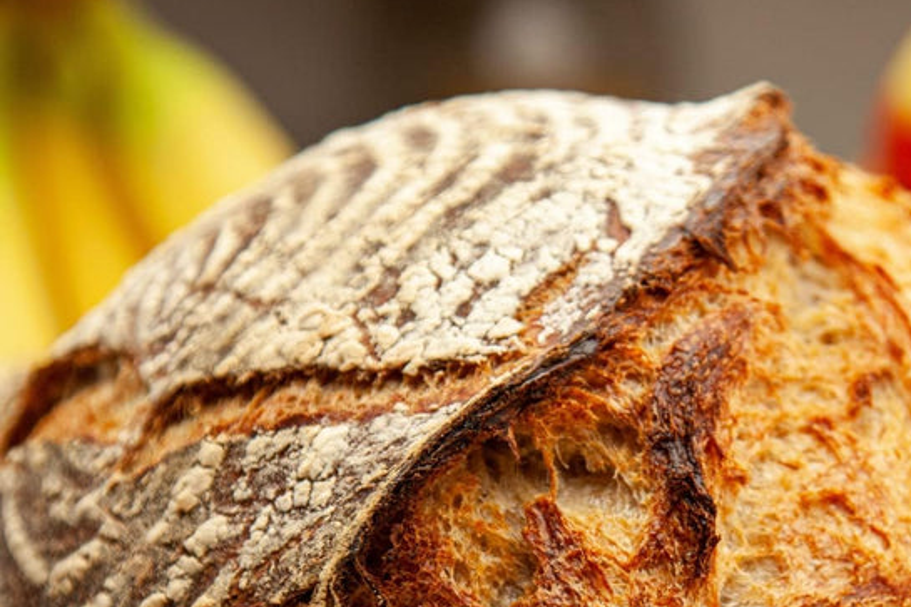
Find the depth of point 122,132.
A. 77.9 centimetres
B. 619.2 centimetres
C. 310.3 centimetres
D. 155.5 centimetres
A
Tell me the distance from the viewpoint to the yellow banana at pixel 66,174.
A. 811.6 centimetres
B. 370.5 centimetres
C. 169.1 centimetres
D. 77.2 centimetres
D
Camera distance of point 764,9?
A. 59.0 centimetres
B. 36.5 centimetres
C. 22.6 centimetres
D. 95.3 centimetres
D
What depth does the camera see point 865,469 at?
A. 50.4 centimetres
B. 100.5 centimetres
A
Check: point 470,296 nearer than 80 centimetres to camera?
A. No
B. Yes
B
